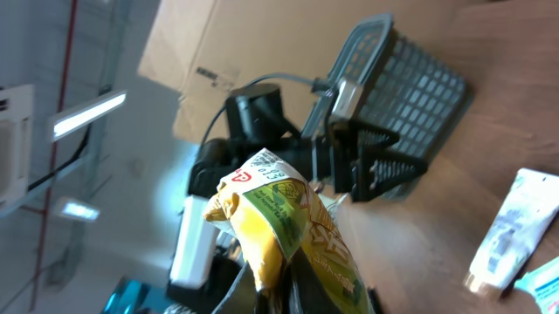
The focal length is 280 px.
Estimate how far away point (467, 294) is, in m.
0.49
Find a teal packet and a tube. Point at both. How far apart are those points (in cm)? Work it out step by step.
Teal packet: at (538, 283), depth ≈ 37.2 cm
Tube: at (527, 213), depth ≈ 41.6 cm
Gap across the image ≈ 8.7 cm
Depth gap = 41.6 − 37.2 = 4.4 cm
Distance = √(gap across the image² + depth gap²) = √(8.7² + 4.4²) = 9.7 cm
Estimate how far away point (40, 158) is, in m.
3.77
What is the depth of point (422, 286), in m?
0.58
